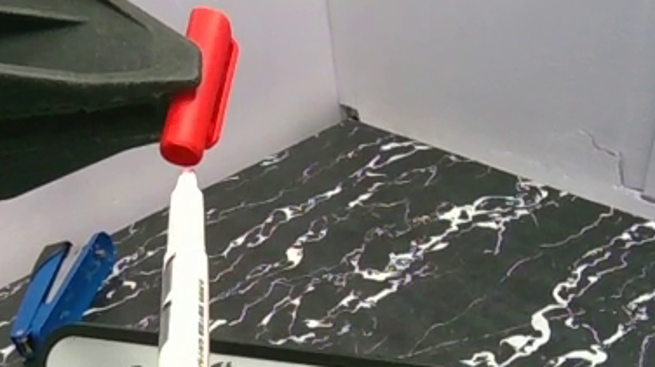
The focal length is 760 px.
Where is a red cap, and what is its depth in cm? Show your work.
Pixel: (197, 108)
Opposite edges: (183, 166), (220, 13)
Span in the image = sqrt((220 - 183)**2 + (166 - 13)**2) = 157 px
True span ~ 4.1 cm
Depth = focal length * true span / span in the image = 760 * 4.1 / 157 = 19.8 cm
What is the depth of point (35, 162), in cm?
21.1
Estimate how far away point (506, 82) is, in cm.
72.6
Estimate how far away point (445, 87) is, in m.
0.793
